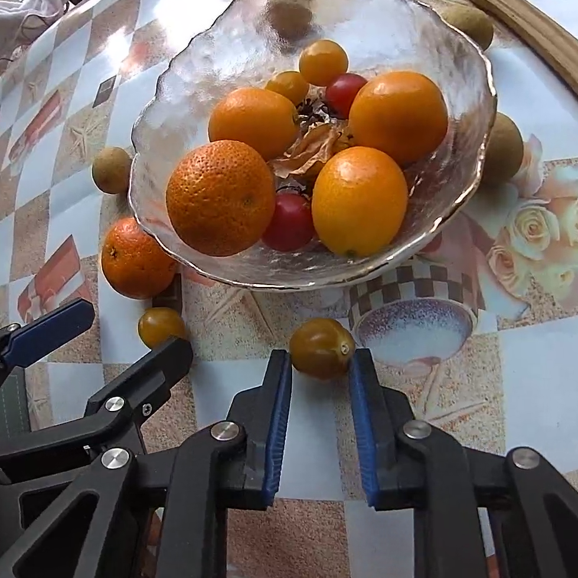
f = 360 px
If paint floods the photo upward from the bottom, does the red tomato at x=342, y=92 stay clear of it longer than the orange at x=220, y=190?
yes

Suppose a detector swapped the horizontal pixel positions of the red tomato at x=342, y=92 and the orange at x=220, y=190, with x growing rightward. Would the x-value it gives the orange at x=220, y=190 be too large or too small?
too large

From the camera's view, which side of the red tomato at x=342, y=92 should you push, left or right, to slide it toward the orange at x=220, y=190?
right

